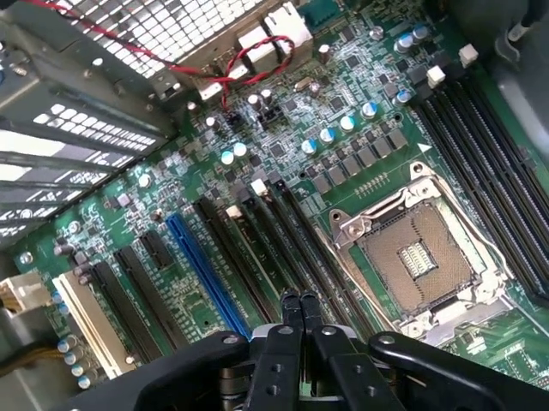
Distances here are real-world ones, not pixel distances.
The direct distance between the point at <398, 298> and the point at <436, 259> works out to 0.032 m.
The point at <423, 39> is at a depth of 0.196 m.
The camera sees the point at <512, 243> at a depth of 0.197 m.
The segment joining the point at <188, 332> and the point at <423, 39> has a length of 0.232 m.
